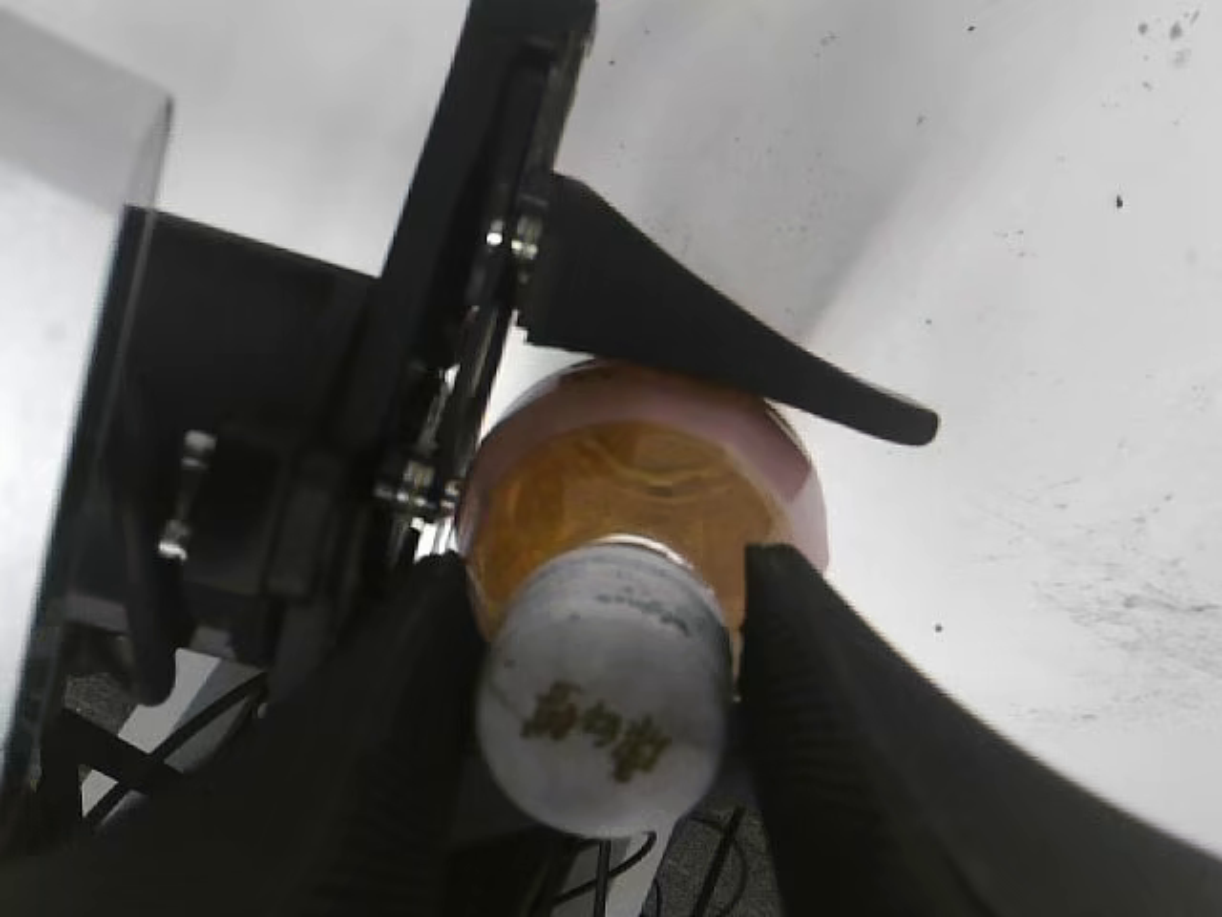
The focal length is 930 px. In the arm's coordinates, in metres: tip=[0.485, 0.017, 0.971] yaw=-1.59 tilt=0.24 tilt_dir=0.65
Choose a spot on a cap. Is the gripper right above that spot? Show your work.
Cap: at (606, 713)
Going straight down, the gripper lands at: (606, 620)
Error right in the picture ≈ 0.002 m
Error up in the picture ≈ -0.002 m
Picture right, in the arm's axes = (cos(yaw), sin(yaw)) = (cos(-1.59), sin(-1.59)) = (-0.019, -1.000)
Picture up, in the arm's axes = (-sin(yaw), cos(yaw)) = (1.000, -0.019)
Move = error right · picture right + error up · picture up = 0.002 · (-0.019, -1.000) + (-0.002) · (1.000, -0.019) = (-0.002, -0.002) m
Goal = tip + move = (0.485, 0.017) + (-0.002, -0.002) = (0.483, 0.015) m
Length of the move = √((-0.002)² + (-0.002)²) = 0.003 m
Lined up (within 0.02 m)? 0.003 < 0.02, so yes
